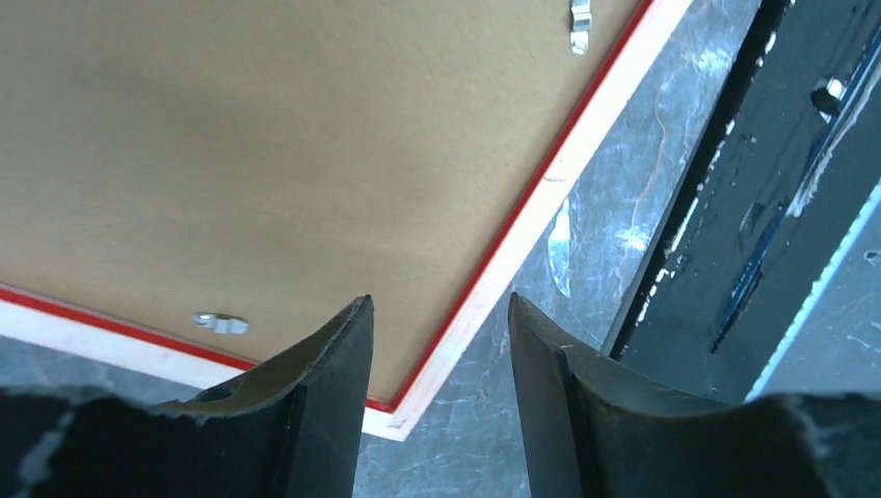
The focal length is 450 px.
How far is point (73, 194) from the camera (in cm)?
17.9
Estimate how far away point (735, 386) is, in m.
0.306
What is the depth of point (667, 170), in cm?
23.5
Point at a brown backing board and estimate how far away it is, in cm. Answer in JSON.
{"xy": [270, 155], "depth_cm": 18.2}
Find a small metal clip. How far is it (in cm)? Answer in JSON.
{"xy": [224, 324], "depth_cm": 20.4}
